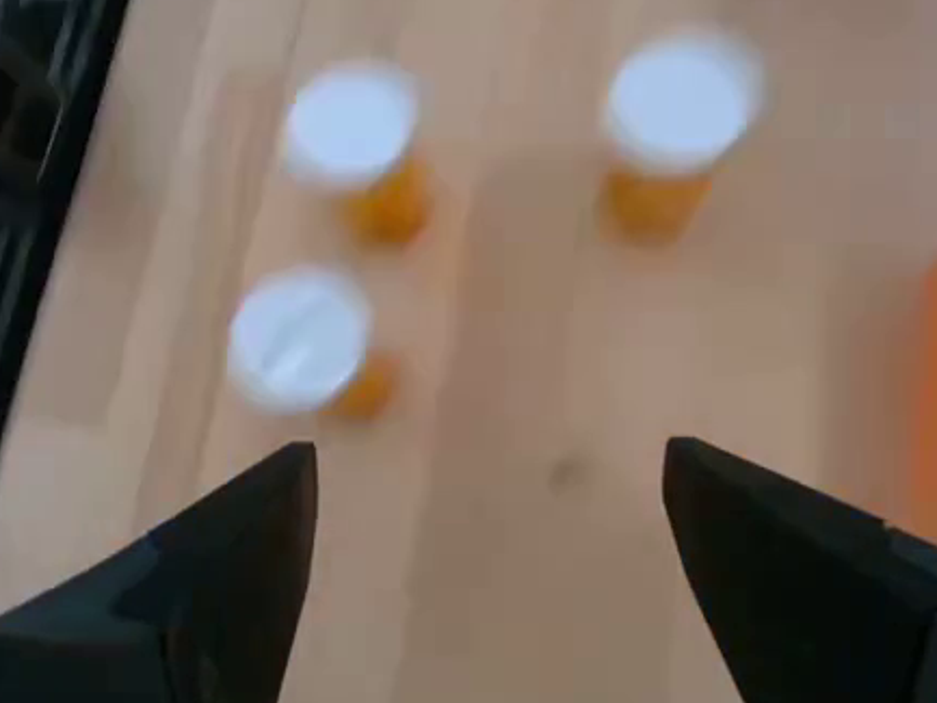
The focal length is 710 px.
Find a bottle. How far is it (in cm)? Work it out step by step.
Position in the image: (682, 107)
Endpoints: (610, 91), (719, 161)
Apparent size = √((719 − 610)² + (161 − 91)²) = 130 px
Actual size ≈ 4.2 cm
Depth = focal length × actual size ÷ apparent size = 710 × 4.2 ÷ 130 = 22.9 cm
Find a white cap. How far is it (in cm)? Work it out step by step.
Position in the image: (301, 321)
Endpoints: (233, 325), (364, 354)
Apparent size = √((364 − 233)² + (354 − 325)²) = 134 px
Actual size ≈ 4.5 cm
Depth = focal length × actual size ÷ apparent size = 710 × 4.5 ÷ 134 = 23.8 cm
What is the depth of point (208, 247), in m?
0.307
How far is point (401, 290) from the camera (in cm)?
28.9
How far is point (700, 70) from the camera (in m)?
0.230
